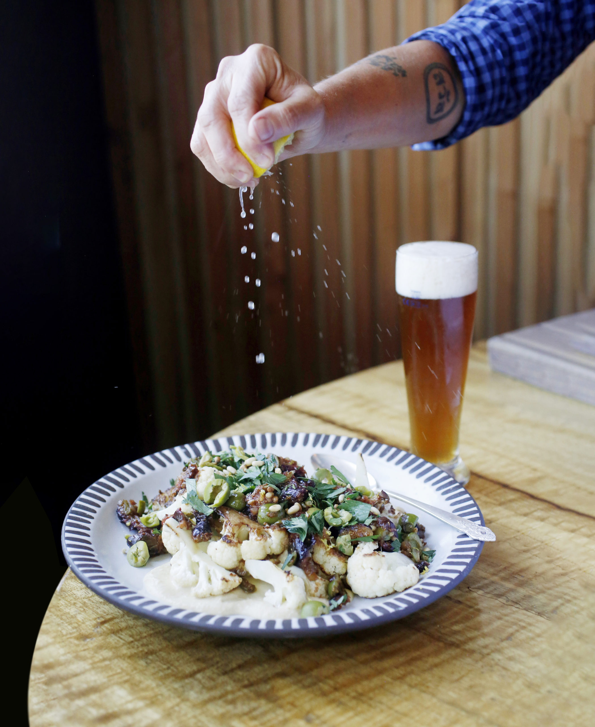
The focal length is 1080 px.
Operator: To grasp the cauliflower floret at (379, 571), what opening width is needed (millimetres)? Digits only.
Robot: 44
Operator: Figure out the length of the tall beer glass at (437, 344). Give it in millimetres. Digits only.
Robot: 175
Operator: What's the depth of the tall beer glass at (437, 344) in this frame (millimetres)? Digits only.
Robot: 847
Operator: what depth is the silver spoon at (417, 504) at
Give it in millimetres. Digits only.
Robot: 758
